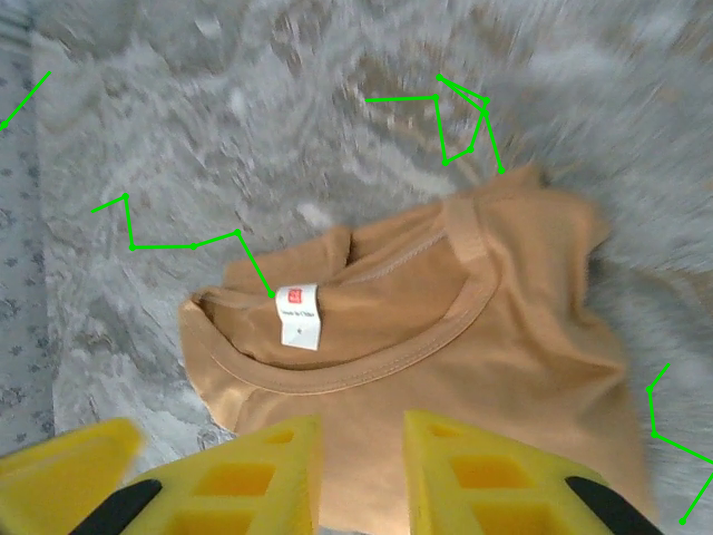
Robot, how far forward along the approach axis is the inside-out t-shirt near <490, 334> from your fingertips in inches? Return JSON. {"value_in": 3.1}
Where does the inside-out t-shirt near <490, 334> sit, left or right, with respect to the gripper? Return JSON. {"value": "right"}
